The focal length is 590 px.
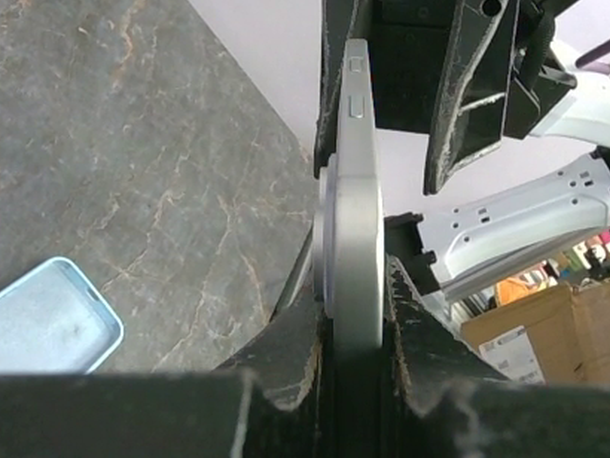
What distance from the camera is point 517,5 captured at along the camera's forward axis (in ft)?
0.776

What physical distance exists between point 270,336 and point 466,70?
0.156m

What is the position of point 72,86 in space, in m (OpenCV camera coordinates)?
(-0.203, -0.125, 0.526)

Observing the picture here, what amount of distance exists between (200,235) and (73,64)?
0.191 m

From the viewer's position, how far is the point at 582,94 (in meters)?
0.413

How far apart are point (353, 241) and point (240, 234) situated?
53.1 cm

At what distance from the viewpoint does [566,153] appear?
2.737 feet

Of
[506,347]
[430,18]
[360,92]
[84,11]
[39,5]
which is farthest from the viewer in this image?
[506,347]

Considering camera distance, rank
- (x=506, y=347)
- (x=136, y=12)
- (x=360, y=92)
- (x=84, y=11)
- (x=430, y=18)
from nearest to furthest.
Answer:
1. (x=360, y=92)
2. (x=430, y=18)
3. (x=84, y=11)
4. (x=136, y=12)
5. (x=506, y=347)

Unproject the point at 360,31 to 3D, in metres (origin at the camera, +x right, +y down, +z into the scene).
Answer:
(0.024, -0.083, 0.241)

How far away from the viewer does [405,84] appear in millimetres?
268

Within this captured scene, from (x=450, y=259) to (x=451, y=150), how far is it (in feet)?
1.167

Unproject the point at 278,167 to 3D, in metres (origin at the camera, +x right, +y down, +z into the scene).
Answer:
(-0.032, -0.080, 0.751)

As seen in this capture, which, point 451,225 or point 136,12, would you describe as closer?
point 451,225

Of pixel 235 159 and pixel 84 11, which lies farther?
pixel 235 159

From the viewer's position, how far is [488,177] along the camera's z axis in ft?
2.877

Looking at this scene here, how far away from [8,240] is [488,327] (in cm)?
70.8

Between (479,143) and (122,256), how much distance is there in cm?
32.2

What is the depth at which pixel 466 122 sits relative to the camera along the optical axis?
25.0 centimetres

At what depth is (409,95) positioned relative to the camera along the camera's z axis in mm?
270

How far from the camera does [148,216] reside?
525 millimetres

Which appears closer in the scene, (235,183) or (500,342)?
(235,183)

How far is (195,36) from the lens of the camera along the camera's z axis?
738 millimetres
